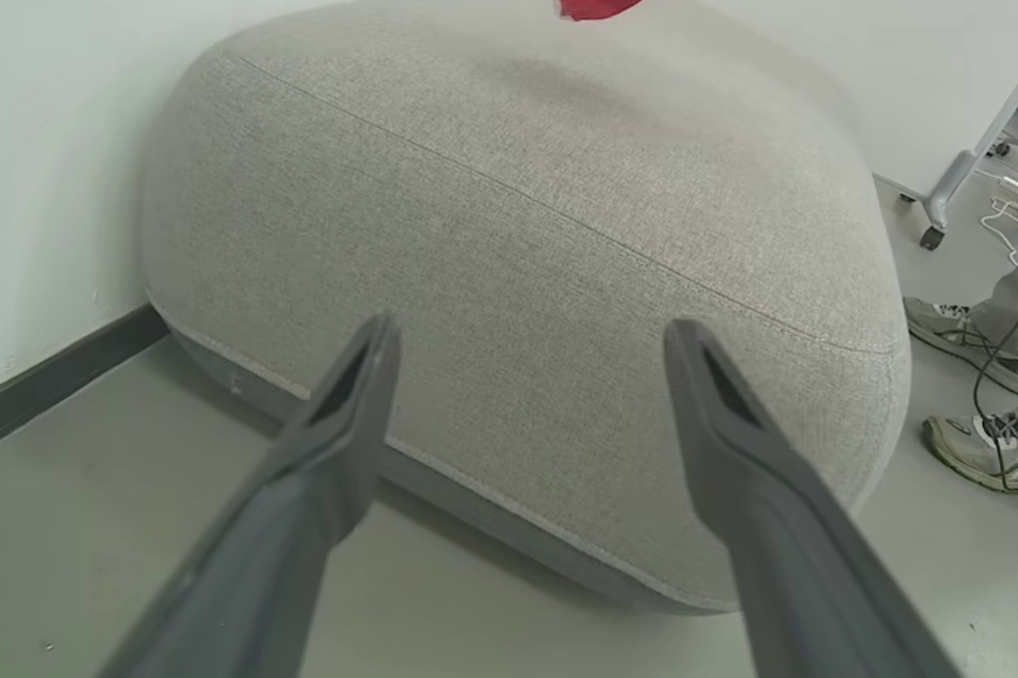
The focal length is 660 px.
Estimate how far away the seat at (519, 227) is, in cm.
44.8
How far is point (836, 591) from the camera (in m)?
0.08
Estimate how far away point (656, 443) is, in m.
0.42
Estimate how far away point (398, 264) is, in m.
0.43
